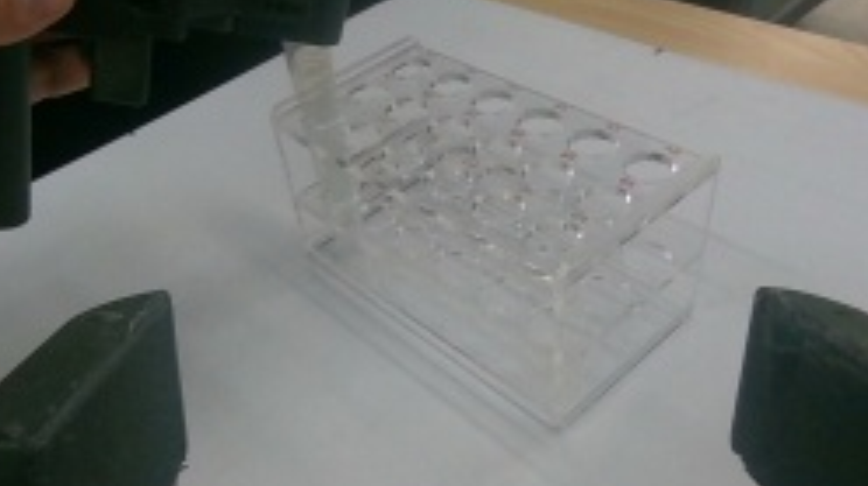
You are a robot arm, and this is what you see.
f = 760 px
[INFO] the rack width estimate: 10.5 cm
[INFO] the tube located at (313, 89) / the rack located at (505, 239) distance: 10.1 cm
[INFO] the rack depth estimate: 24.0 cm
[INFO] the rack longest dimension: 17.4 cm
